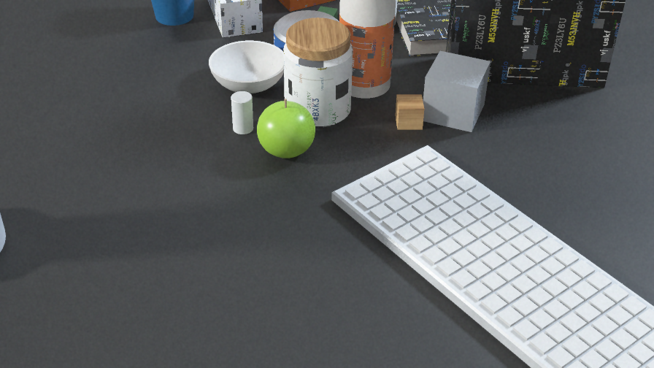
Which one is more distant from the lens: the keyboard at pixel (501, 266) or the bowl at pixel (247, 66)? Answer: the bowl
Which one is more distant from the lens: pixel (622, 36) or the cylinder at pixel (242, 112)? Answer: pixel (622, 36)
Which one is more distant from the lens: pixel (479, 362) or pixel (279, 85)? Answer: pixel (279, 85)
